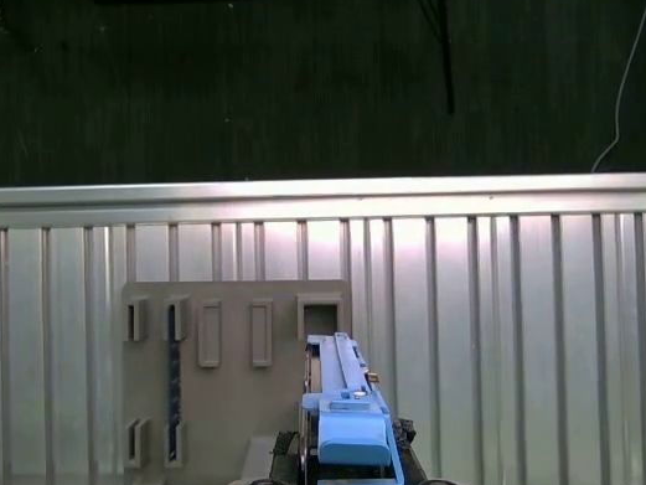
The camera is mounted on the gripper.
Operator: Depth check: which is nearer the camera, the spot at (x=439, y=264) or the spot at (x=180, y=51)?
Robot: The spot at (x=439, y=264) is nearer.
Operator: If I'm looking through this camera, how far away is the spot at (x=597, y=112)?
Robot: Roughly 131.2 centimetres from the viewpoint.
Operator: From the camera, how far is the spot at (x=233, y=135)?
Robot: That's 126.9 centimetres.
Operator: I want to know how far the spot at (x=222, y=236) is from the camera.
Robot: 45.1 centimetres or so.
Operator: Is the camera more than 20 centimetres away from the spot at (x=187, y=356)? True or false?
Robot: true
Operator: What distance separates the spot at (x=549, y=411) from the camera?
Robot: Roughly 45.8 centimetres from the viewpoint.
